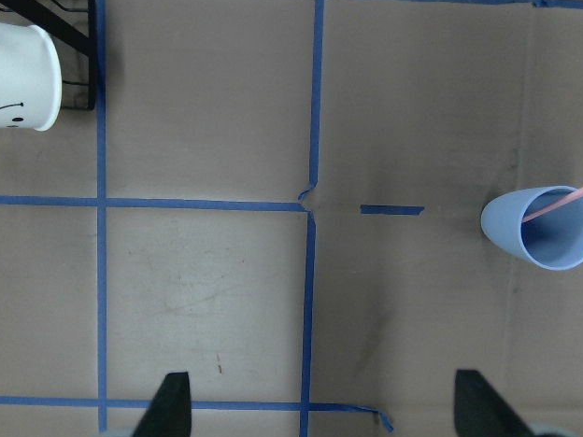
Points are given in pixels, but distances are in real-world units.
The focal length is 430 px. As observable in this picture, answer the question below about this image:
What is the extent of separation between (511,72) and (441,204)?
0.551 feet

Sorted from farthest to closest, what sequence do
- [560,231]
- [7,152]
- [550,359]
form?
[550,359]
[7,152]
[560,231]

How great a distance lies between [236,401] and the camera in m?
0.516

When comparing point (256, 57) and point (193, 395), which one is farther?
point (193, 395)

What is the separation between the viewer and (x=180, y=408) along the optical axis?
0.132 m

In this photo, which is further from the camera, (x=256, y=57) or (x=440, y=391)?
(x=440, y=391)

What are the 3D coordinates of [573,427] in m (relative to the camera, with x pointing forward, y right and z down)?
(0.528, 0.347, 0.258)

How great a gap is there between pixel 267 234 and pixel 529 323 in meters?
0.330

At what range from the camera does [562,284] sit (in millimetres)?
512

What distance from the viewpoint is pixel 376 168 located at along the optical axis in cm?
49.5

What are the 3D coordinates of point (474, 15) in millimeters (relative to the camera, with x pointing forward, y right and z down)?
(482, 205, -228)

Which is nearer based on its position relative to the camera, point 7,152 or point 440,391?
point 7,152

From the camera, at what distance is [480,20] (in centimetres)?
48.3

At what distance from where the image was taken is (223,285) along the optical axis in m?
0.503

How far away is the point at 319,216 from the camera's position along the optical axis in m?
0.499

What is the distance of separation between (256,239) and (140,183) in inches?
5.74

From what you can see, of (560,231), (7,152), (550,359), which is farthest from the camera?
(550,359)

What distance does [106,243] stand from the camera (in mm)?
496

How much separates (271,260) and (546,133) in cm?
34.9

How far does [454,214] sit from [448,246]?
3.8 cm

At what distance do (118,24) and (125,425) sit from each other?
18.21 inches

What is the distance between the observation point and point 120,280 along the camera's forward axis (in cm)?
50.0

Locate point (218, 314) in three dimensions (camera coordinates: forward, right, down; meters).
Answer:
(0.506, -0.086, 0.112)
